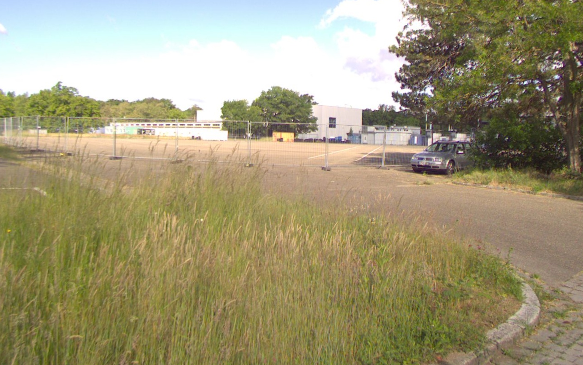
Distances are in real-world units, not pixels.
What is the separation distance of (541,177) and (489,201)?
615 centimetres

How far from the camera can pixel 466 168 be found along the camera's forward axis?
729 inches

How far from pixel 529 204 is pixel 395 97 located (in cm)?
1405

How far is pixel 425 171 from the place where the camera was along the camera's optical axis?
2036cm

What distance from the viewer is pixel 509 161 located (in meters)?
17.9

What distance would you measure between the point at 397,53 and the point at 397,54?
0.23m

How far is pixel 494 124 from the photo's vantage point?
16.5 m

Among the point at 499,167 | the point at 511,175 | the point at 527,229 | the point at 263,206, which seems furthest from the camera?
the point at 499,167

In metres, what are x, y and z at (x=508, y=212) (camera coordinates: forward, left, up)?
(9.64, -4.52, -0.59)

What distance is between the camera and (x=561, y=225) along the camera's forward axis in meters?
8.46

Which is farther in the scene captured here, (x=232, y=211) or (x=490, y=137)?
(x=490, y=137)

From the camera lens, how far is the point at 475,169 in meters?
17.4

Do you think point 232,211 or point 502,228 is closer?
point 232,211

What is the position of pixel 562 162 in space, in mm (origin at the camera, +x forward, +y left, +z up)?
(16970, -9983, 743)

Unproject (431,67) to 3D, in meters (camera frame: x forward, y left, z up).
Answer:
(22.93, -7.14, 5.63)

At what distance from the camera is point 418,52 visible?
2458 centimetres

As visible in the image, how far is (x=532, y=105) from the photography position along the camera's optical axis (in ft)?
64.7

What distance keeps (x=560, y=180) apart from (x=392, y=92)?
37.2ft

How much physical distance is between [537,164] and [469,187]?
4.06 meters

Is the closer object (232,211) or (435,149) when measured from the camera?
(232,211)

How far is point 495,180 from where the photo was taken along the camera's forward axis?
15642 millimetres

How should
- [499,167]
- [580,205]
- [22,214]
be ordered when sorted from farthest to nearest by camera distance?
[499,167], [580,205], [22,214]

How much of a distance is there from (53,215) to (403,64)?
22736 mm
